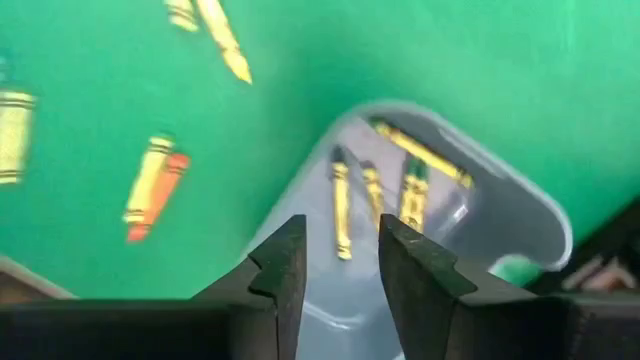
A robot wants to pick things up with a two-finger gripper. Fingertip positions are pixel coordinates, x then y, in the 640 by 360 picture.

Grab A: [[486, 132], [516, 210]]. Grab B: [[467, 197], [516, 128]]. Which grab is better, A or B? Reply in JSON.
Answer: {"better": "B", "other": "finger_hits_object"}

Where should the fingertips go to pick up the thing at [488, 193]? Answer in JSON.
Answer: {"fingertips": [[389, 216], [509, 150]]}

